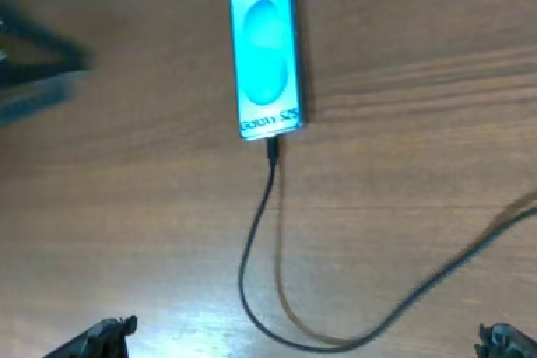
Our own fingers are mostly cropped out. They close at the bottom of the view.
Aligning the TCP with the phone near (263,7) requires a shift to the left.
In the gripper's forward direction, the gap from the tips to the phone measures 36.2 cm.
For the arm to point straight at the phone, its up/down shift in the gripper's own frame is 4.3 cm up.
